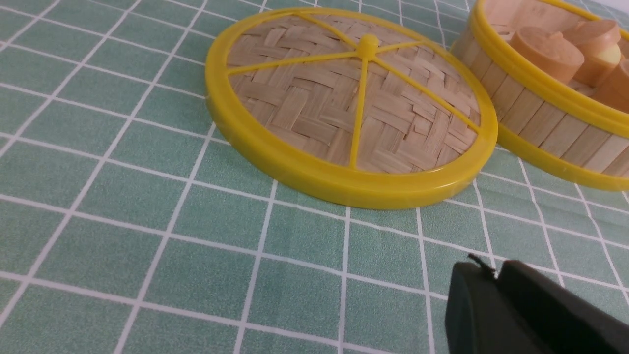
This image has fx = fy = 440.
Prompt: Is the spot at 171,44 nearer the camera than the spot at 157,275 is? Write 1 for yes and 0 for no.
Response: 0

Prompt: Camera distance of the basket at 536,113, in cm?
Response: About 33.7 cm

Prompt: From where the camera is, is the spot at 222,247 the more distant one compared to the lid at 354,103? Write 1 for yes and 0 for no.
Response: 0

Prompt: Which one's nearer, the spot at 251,303 or the spot at 13,42?
Response: The spot at 251,303

Prompt: I want to know how far the spot at 401,133 is from the camera. I need it in cm.
Response: About 28.5 cm

Prompt: Depth of the spot at 498,257 from the viewer, in cm?
Response: About 27.6 cm

